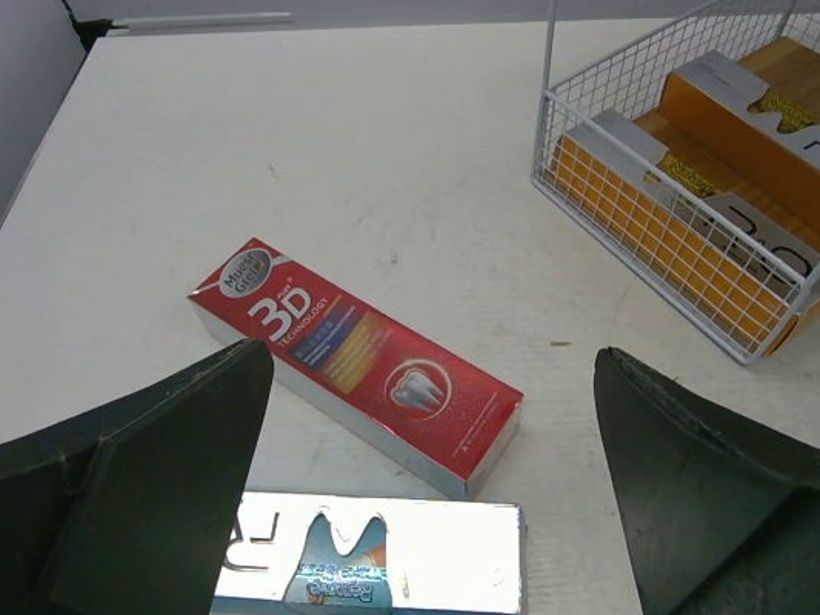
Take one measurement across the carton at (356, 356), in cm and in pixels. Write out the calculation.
Physical size ≈ 6.1 cm
Endpoints: (323, 409), (383, 314)
Apparent size = √((383 − 323)² + (409 − 314)²) = 112 px
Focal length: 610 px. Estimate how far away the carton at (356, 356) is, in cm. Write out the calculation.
Depth = focal length × physical size ÷ apparent size = 610 × 6.1 ÷ 112 = 33.2 cm
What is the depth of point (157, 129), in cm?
49.3
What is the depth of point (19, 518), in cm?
6.2
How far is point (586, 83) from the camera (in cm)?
51.4
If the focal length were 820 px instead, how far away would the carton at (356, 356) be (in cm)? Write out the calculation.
Depth = focal length × physical size ÷ apparent size = 820 × 6.1 ÷ 112 = 44.7 cm
